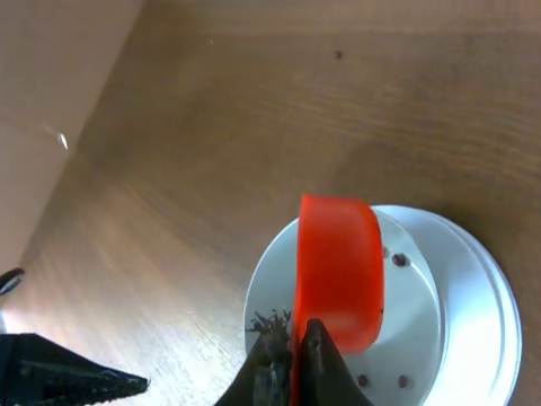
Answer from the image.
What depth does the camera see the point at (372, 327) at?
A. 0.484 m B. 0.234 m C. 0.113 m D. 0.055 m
C.
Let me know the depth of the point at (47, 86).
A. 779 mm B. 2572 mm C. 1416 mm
A.
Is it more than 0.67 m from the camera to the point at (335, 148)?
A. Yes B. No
B.
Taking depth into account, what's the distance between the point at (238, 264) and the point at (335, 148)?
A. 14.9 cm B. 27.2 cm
A.
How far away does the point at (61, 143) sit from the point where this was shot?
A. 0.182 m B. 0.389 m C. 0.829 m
C.
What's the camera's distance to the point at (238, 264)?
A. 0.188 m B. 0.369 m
B.
